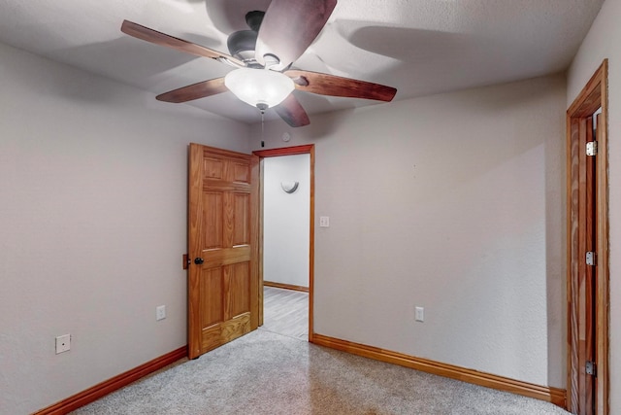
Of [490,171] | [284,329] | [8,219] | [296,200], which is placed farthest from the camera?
[296,200]

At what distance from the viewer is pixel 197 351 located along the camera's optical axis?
2.81 m

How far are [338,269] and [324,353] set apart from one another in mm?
778

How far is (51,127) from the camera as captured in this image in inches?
78.8

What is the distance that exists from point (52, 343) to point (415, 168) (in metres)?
2.90

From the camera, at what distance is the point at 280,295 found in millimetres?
4883

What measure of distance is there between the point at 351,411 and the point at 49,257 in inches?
86.7

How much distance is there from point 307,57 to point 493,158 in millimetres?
1584

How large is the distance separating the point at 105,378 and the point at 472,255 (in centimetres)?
289

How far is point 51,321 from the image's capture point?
6.58 ft

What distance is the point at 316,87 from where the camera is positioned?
1672 millimetres

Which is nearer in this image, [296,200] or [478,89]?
[478,89]

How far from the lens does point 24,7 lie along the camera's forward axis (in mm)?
1479

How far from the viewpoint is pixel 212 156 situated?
298 cm

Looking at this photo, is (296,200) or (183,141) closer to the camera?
(183,141)

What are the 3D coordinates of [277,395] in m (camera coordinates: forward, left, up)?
(2.27, 0.24, -1.36)

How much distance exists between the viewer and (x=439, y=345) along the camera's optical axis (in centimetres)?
257

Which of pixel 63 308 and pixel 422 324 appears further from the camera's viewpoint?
pixel 422 324

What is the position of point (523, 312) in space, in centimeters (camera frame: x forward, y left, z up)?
(227, -155, -76)

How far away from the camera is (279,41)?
117cm

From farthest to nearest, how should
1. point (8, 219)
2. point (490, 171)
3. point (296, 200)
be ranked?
point (296, 200)
point (490, 171)
point (8, 219)

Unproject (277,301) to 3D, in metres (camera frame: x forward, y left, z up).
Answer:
(4.58, 0.48, -1.38)

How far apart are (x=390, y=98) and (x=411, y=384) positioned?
211cm
